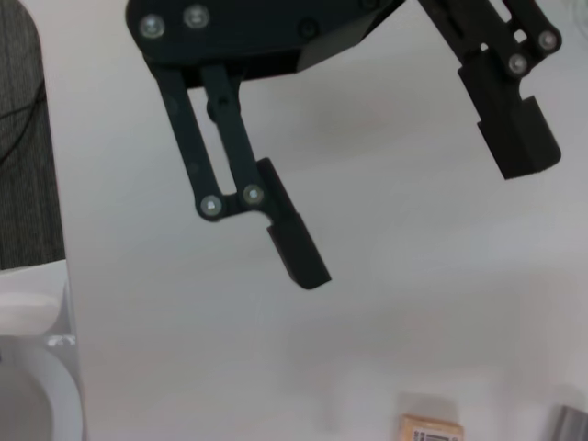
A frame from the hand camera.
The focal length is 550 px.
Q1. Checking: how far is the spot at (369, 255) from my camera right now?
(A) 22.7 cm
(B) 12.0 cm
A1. (A) 22.7 cm

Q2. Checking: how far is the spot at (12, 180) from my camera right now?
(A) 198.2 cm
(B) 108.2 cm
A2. (B) 108.2 cm

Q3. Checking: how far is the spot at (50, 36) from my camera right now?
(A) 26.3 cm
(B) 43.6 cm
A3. (A) 26.3 cm

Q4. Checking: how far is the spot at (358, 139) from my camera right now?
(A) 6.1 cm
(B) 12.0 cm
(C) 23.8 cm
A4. (C) 23.8 cm

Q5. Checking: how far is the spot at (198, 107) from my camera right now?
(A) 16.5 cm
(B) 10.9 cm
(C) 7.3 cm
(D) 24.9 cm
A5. (D) 24.9 cm

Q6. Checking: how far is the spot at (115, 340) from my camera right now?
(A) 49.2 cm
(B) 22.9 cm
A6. (B) 22.9 cm

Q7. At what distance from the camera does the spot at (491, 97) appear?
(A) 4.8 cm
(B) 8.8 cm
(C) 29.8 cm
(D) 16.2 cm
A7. (D) 16.2 cm

